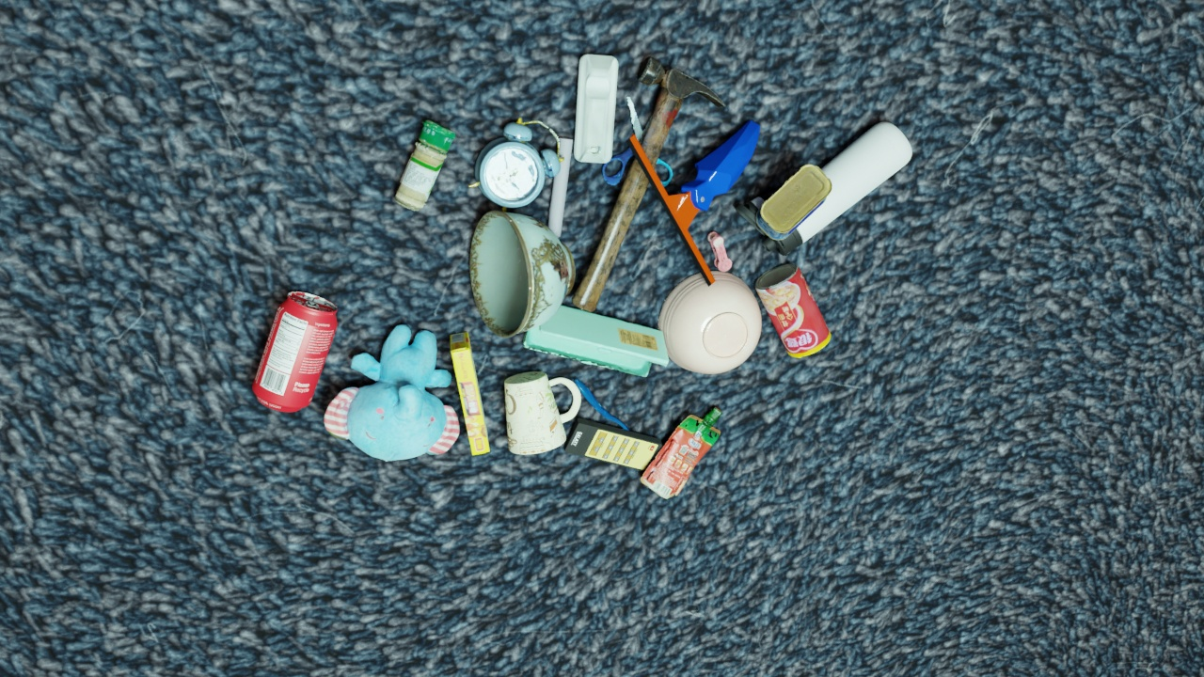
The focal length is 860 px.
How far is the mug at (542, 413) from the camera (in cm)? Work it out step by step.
Endpoints: (538, 370), (538, 454)
Real size ≈ 11.6 cm
Size in the image = 454 - 370 = 84 px
Distance = focal length * real size / size in the image = 860 * 11.6 / 84 = 118.8 cm
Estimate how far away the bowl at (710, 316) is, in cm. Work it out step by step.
Endpoints: (658, 323), (762, 323)
Real size ≈ 14.5 cm
Size in the image = 762 - 658 = 104 px
Distance = focal length * real size / size in the image = 860 * 14.5 / 104 = 119.9 cm
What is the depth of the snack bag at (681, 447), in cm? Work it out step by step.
Endpoints: (717, 406), (655, 492)
Real size ≈ 15.8 cm
Size in the image = sqrt((717 - 655)^2 + (492 - 406)^2) = 106 px
Distance = focal length * real size / size in the image = 860 * 15.8 / 106 = 128.2 cm
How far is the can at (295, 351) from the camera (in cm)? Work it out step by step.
Endpoints: (316, 295), (275, 410)
Real size ≈ 15.5 cm
Size in the image = sqrt((316 - 275)^2 + (410 - 295)^2) = 122 px
Distance = focal length * real size / size in the image = 860 * 15.5 / 122 = 109.3 cm
